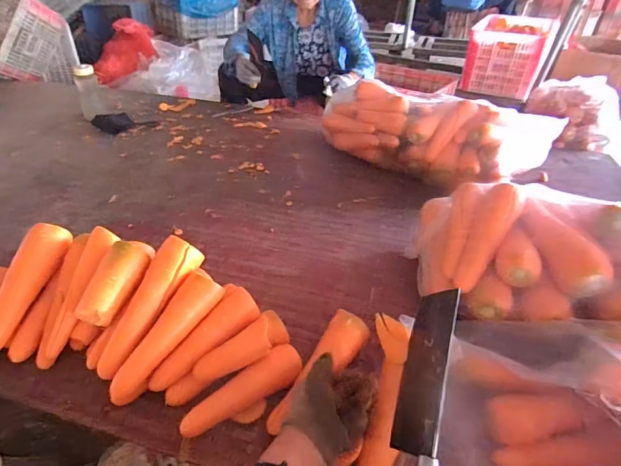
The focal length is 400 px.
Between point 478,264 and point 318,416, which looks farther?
point 478,264

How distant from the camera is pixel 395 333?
502 millimetres

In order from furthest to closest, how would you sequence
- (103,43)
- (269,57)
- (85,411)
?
(103,43)
(269,57)
(85,411)

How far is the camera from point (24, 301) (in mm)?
591

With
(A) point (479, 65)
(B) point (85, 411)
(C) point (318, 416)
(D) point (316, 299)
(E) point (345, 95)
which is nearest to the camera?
(C) point (318, 416)

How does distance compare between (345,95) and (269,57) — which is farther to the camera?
(269,57)

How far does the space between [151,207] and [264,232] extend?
285 mm

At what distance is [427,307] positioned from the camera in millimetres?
473

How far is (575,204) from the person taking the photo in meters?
0.619

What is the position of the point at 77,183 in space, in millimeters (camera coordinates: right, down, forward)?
(-600, -126, 999)

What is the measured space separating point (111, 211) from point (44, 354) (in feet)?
1.373

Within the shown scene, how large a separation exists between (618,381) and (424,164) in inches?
24.88

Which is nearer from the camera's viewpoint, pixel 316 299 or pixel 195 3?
pixel 316 299

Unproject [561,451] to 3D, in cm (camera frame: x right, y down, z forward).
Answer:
(27.6, 24.1, 45.6)

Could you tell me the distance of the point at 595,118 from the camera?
4.026ft

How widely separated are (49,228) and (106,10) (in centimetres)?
219.4

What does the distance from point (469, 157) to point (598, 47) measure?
5.971 feet

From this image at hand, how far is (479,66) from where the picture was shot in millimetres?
1899

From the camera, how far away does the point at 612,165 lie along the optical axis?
1167mm

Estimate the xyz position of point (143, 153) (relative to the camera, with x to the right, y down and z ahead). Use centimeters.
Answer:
(-47.8, -22.8, 111.9)

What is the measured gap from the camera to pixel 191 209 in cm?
91.9

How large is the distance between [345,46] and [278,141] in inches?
20.54

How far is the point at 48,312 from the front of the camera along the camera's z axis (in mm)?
588
